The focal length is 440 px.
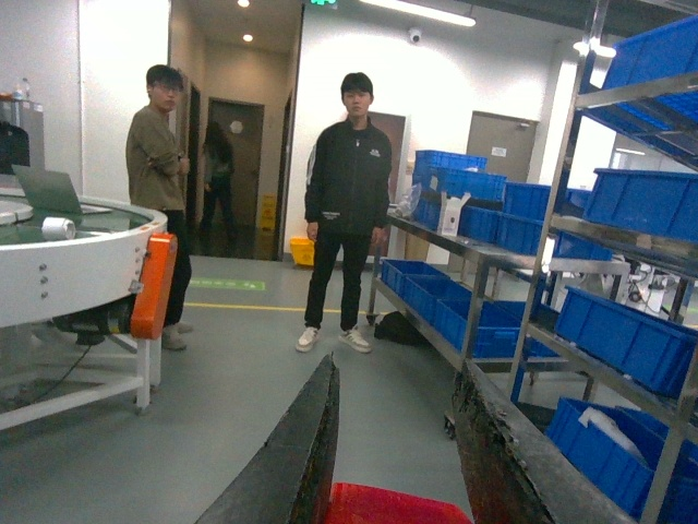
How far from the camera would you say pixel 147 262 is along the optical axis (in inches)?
69.82

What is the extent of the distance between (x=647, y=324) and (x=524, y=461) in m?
1.432

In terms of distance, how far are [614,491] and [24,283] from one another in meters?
1.908

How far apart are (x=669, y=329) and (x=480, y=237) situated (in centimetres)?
124.2

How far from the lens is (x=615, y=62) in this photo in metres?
1.401

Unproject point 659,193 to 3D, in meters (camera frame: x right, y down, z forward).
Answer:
(0.851, -0.231, 1.229)

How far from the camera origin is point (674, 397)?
3.925ft

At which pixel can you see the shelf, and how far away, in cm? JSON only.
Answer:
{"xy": [637, 240], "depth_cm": 121.0}

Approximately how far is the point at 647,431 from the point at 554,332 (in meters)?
0.459

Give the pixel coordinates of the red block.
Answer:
(393, 508)

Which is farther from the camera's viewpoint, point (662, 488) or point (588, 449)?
point (588, 449)

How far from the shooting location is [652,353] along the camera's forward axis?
4.006ft

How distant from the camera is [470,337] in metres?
1.978

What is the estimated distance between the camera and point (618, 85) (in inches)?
54.95

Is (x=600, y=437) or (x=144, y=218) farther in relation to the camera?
(x=144, y=218)

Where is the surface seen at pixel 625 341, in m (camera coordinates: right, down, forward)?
(0.802, 0.197, 1.307)

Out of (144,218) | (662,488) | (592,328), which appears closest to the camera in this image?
(662,488)

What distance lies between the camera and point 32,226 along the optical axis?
1778 mm

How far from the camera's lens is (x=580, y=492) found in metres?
0.063
